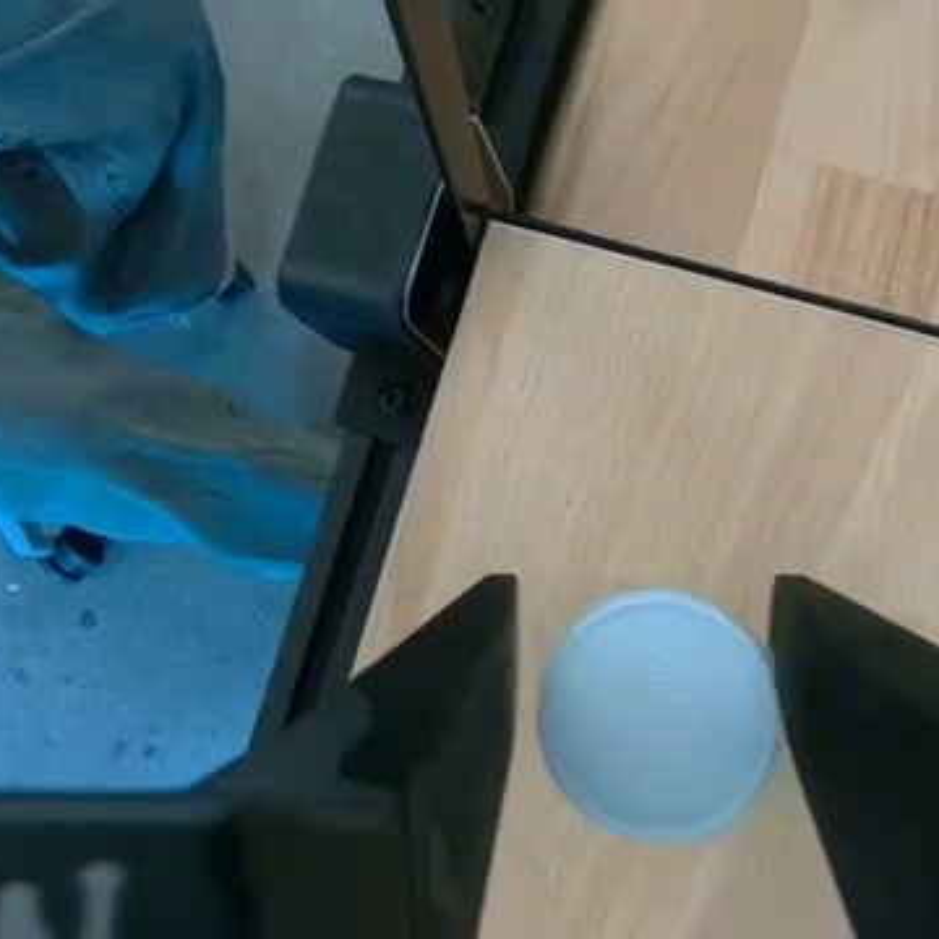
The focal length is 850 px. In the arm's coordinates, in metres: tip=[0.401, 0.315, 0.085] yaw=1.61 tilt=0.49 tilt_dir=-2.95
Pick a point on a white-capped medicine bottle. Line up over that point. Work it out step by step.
White-capped medicine bottle: pixel (650, 710)
Going straight down, the gripper lands at: (647, 615)
Gap right in the image ≈ 0.000 m
Gap up in the image ≈ -0.009 m
Image right, in the arm's axes = (cos(yaw), sin(yaw)) = (cos(1.61), sin(1.61)) = (-0.039, 0.999)
Image up, in the arm's axes = (-sin(yaw), cos(yaw)) = (-0.999, -0.039)
Move = gap right × image right + gap up × image up = 0.000 × (-0.039, 0.999) + (-0.009) × (-0.999, -0.039) = (0.009, 0.000) m
New position = tip + move = (0.401, 0.315) + (0.009, 0.000) = (0.410, 0.315) m
Length of the move = √(0.009² + 0.000²) = 0.009 m
Already lined up (within 0.02 m)? 0.009 < 0.02, so yes
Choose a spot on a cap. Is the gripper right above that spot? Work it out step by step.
Cap: pixel (757, 705)
Going straight down, the gripper lands at: (647, 615)
Gap right in the image ≈ 0.011 m
Gap up in the image ≈ -0.008 m
Image right, in the arm's axes = (cos(yaw), sin(yaw)) = (cos(1.61), sin(1.61)) = (-0.039, 0.999)
Image up, in the arm's axes = (-sin(yaw), cos(yaw)) = (-0.999, -0.039)
Move = gap right × image right + gap up × image up = 0.011 × (-0.039, 0.999) + (-0.008) × (-0.999, -0.039) = (0.008, 0.011) m
New position = tip + move = (0.401, 0.315) + (0.008, 0.011) = (0.409, 0.326) m
Length of the move = √(0.008² + 0.011²) = 0.014 m
Lined up (within 0.02 m)? 0.014 < 0.02, so yes
